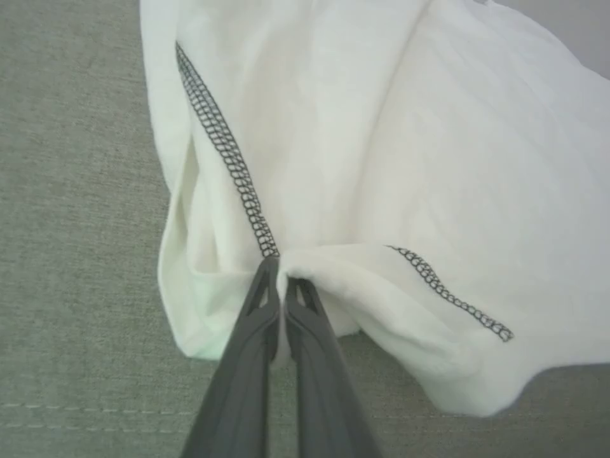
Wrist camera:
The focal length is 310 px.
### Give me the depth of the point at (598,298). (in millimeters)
185 millimeters.

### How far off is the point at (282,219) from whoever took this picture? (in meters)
0.129 meters.

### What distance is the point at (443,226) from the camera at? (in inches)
6.7 inches.

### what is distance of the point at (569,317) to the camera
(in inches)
6.7 inches.

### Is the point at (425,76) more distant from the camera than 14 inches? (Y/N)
N.

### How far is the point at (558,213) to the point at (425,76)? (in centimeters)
12.4 centimeters.

